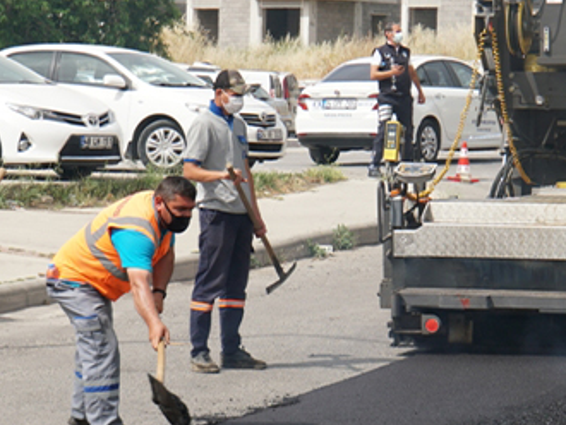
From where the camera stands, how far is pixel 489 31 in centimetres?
1033

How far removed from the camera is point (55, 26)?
153 ft

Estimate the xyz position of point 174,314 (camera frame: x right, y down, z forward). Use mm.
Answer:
(-747, 703, 11964)

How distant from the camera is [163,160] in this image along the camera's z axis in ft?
67.9

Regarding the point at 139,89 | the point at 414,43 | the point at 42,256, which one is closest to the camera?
the point at 42,256

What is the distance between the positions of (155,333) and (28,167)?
1216cm

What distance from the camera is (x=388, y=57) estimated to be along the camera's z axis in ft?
63.0

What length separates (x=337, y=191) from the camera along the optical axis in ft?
64.3

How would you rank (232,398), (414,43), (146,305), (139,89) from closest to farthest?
(146,305) → (232,398) → (139,89) → (414,43)

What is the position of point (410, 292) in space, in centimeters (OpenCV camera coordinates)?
(72, 45, 965)

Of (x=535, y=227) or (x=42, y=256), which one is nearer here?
(x=535, y=227)

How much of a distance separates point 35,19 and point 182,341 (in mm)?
36503

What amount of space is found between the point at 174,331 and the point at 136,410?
2665 millimetres

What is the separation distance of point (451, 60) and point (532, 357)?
15.2m

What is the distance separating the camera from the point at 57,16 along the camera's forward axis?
152 feet

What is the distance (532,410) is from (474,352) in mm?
1741

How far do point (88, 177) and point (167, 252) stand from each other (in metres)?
11.7

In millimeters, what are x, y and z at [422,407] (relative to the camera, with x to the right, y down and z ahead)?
(685, 956, 8438)

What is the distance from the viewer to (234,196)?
31.7ft

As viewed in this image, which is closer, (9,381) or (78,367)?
(78,367)

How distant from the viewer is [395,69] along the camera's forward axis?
19231 millimetres

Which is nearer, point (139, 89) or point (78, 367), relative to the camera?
point (78, 367)

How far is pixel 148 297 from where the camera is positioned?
7.27 m
